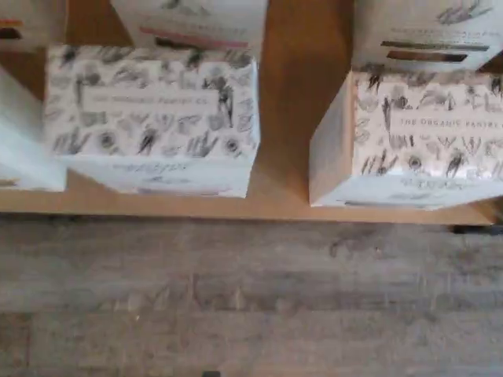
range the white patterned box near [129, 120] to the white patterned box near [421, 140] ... 0.167 m
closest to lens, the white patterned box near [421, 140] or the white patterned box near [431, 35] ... The white patterned box near [421, 140]
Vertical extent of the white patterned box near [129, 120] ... 0.187 m
